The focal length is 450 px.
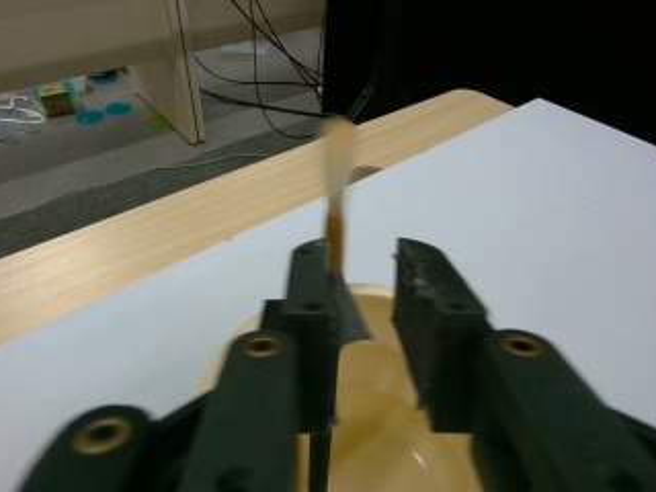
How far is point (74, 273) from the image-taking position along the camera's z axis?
30.7 centimetres

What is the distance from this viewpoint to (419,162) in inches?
15.32

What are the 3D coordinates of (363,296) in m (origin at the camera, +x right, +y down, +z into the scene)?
(0.011, 0.016, 0.142)

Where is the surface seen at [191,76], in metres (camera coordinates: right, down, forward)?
(-0.459, -0.569, 1.492)

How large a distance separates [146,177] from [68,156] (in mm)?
321

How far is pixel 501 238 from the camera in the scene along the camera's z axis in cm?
32.0

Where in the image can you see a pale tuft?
[339, 173]

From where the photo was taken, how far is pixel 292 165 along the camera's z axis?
16.54 inches

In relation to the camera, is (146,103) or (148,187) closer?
(148,187)

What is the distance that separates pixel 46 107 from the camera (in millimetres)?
1724

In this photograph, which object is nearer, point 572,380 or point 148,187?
point 572,380

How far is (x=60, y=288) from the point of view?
298 mm

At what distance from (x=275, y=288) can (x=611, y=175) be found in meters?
0.314

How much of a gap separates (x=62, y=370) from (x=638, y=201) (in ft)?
1.388

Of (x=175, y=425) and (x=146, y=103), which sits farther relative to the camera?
(x=146, y=103)

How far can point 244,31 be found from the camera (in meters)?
1.517

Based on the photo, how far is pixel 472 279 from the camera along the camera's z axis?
290 mm

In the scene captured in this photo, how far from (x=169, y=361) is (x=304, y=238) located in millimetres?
122
